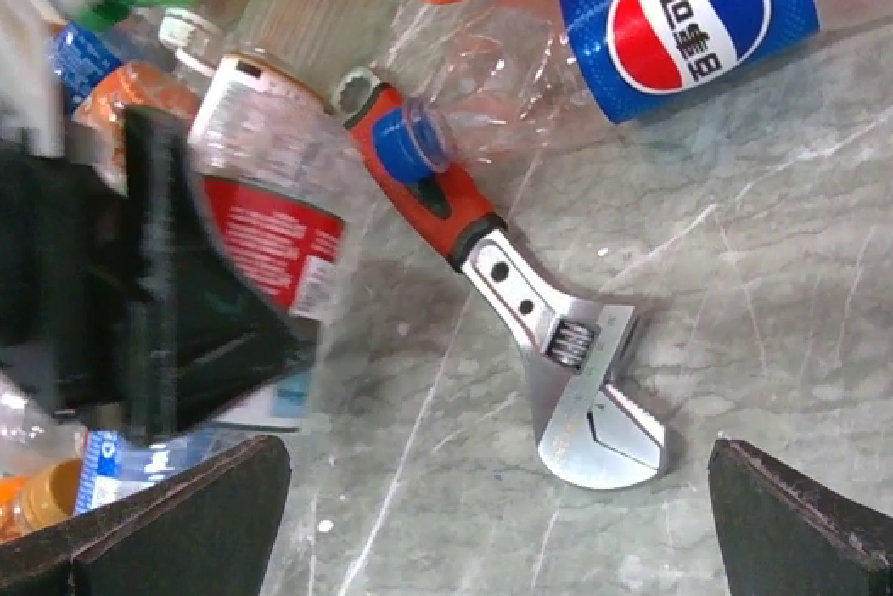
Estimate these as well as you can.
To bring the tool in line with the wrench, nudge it right.
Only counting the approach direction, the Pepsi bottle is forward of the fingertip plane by 16.2 cm.
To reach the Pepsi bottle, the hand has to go right.
